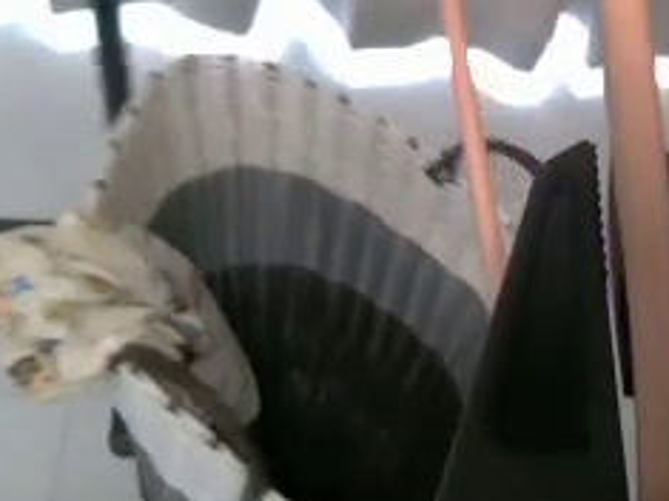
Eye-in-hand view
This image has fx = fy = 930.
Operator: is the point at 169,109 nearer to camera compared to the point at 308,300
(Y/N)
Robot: Y.
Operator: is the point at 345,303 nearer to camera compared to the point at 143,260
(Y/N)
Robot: N.
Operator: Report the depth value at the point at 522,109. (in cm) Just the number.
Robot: 142.2
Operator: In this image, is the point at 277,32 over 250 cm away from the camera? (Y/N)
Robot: N.
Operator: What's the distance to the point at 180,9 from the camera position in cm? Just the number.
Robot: 129.0
